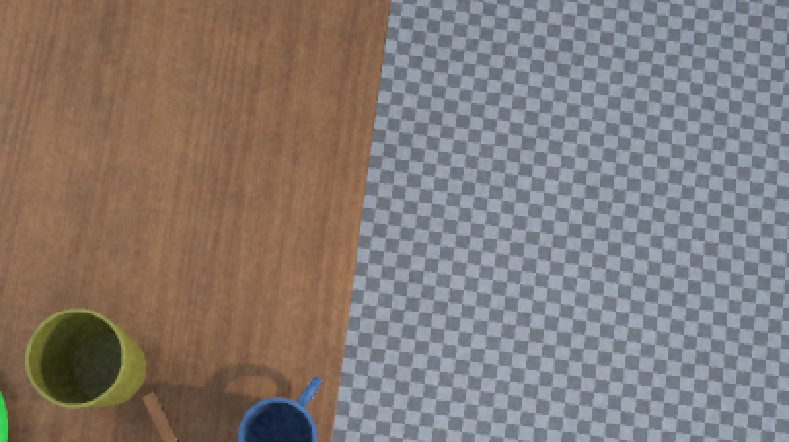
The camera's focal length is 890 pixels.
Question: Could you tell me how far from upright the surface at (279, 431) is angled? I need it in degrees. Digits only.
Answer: 90

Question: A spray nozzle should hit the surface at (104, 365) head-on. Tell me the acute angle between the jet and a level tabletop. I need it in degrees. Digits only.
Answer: 90

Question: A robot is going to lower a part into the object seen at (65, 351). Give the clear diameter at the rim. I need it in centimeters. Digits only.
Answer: 8.3

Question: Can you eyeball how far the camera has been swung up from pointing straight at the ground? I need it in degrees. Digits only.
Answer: 15

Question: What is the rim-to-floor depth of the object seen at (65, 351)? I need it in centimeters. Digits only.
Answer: 13.1

